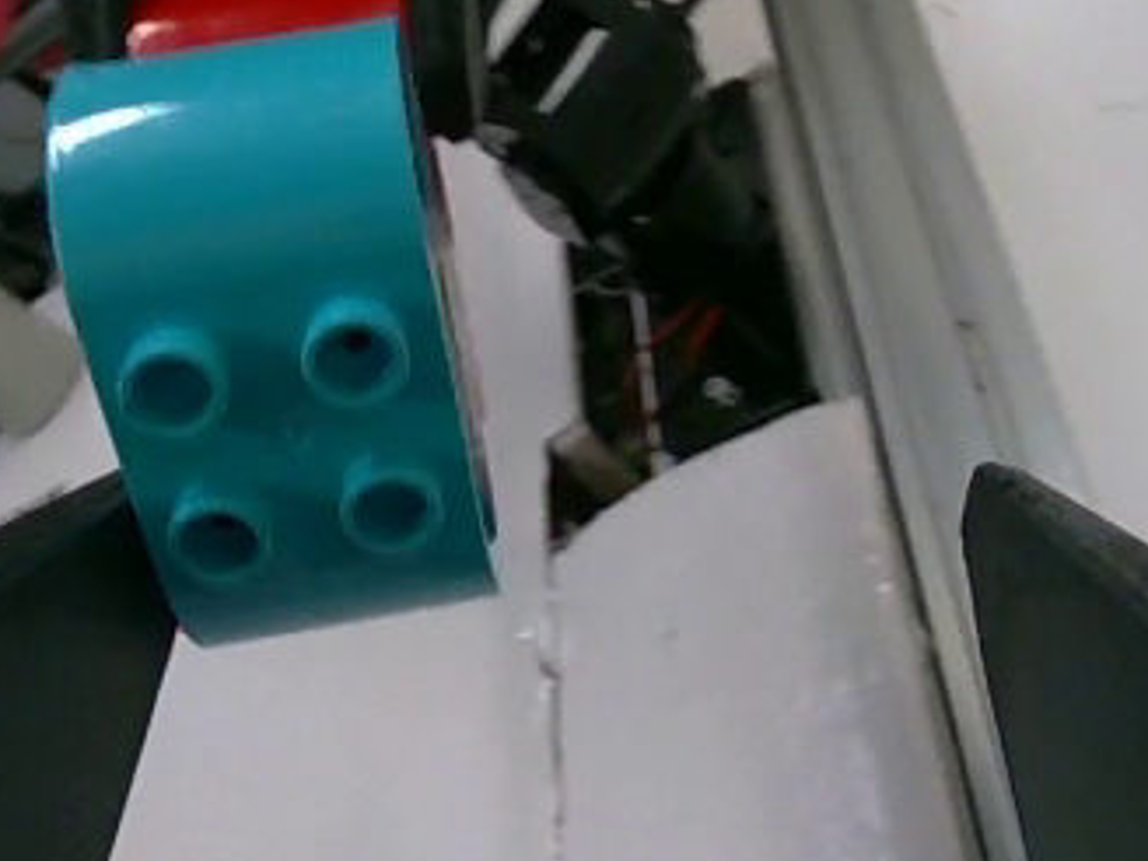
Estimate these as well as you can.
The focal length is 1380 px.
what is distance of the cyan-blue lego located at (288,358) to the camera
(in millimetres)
~122 millimetres

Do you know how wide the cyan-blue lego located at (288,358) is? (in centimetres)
~3.1 centimetres

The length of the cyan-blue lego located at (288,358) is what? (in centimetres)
~5.6 centimetres

